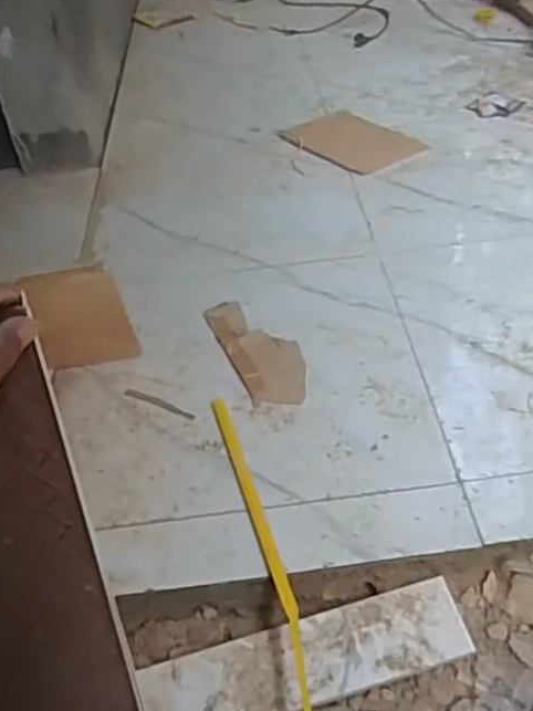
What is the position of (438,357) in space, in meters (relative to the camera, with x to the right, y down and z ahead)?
(0.237, 0.003, 1.011)

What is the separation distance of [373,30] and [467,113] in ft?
2.275

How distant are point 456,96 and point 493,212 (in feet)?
1.914

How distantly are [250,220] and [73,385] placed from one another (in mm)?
508

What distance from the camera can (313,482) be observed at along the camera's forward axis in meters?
0.856

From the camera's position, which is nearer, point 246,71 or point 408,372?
point 408,372

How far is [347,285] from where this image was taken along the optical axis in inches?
46.24

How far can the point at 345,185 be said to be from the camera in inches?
57.12

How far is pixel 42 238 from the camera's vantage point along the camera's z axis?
1361 mm

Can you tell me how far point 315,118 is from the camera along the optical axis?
1713mm

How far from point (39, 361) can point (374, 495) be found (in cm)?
49.3

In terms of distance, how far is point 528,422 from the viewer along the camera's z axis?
0.902m

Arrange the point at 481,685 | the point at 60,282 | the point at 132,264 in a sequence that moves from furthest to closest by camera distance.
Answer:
the point at 132,264
the point at 60,282
the point at 481,685

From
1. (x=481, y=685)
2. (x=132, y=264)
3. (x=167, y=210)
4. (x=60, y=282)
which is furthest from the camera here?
(x=167, y=210)

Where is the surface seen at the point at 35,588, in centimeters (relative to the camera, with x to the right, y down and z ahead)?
(-17.0, 17.2, 55.1)

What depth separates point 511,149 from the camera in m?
1.500

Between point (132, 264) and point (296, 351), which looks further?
point (132, 264)

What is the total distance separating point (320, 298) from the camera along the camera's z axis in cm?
115.2

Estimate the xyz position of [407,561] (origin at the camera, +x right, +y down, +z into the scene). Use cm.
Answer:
(15.2, 22.2, 79.0)

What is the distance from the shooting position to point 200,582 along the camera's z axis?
0.781 meters

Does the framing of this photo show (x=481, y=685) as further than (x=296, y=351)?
No

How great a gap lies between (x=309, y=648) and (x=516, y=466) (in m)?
0.316

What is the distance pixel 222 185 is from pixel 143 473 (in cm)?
76.5
